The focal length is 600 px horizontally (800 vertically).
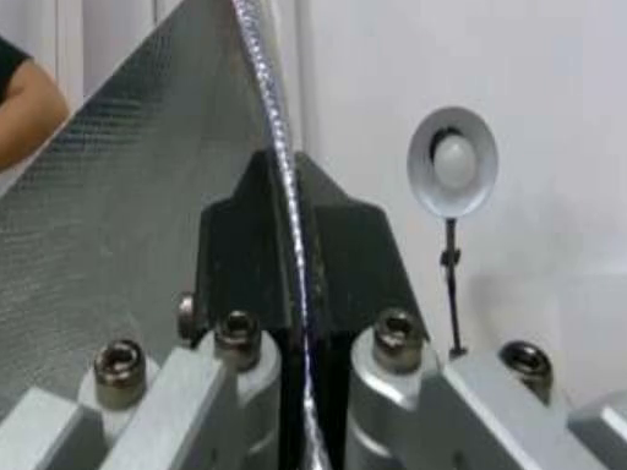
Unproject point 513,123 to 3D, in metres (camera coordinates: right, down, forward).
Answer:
(0.352, -0.152, 1.117)

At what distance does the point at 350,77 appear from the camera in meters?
1.507

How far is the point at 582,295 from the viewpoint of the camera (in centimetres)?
97.1

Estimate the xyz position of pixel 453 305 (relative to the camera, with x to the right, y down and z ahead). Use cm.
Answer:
(24.4, 9.3, 112.3)

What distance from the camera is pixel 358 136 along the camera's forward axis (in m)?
1.479

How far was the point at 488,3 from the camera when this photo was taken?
1.158 metres

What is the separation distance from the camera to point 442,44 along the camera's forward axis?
4.107 ft

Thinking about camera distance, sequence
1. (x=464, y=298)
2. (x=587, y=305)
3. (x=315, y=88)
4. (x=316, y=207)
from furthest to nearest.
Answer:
(x=315, y=88)
(x=464, y=298)
(x=587, y=305)
(x=316, y=207)

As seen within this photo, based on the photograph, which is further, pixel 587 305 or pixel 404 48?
pixel 404 48

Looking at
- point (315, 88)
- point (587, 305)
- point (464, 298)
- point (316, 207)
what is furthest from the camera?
point (315, 88)

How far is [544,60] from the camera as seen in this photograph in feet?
3.485

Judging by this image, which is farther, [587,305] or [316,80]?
[316,80]

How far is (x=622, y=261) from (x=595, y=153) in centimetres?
12.9

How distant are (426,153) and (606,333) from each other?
0.330 metres

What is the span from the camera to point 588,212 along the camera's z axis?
1003mm

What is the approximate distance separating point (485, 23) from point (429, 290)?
41.9 cm

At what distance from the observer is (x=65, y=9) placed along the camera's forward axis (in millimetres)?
1169

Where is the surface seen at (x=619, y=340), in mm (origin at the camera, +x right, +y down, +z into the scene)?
(428, 111, 925)

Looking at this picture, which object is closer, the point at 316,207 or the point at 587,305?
the point at 316,207

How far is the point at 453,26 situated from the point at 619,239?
0.448 meters

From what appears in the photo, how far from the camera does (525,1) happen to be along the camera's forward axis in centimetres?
108.7

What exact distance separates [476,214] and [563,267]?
0.188m

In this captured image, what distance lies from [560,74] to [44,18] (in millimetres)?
968
